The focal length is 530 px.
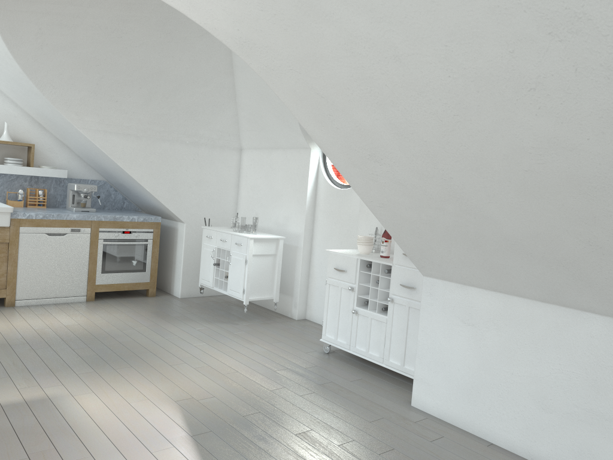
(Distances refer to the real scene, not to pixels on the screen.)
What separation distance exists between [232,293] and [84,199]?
221 centimetres

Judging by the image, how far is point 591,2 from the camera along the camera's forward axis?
4.68 feet

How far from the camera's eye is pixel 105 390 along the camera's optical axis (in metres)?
3.50

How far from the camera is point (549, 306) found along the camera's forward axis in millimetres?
2966

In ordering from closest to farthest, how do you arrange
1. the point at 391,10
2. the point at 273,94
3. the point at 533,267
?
the point at 391,10
the point at 533,267
the point at 273,94

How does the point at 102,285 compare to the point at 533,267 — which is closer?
the point at 533,267

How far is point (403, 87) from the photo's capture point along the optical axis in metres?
2.14

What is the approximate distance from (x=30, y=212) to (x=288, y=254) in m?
2.71

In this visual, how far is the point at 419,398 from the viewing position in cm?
363

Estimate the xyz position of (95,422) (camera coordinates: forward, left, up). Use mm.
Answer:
(3048, 1212, -1197)

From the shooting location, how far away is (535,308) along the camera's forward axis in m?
3.03

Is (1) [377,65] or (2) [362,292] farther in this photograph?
(2) [362,292]

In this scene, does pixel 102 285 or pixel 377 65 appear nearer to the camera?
pixel 377 65

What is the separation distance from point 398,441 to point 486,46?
234cm

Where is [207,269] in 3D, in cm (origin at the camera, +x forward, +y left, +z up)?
(602, 112, -63)

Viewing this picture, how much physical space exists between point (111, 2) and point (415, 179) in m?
3.06

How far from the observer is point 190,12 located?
2.54m

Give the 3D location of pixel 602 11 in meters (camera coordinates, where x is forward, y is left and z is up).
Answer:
(1.43, -0.80, 0.55)

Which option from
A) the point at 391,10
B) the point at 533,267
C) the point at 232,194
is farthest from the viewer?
the point at 232,194

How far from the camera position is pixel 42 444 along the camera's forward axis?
275cm

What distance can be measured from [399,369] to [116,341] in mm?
2404

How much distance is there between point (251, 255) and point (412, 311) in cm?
203

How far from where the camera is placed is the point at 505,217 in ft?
8.20
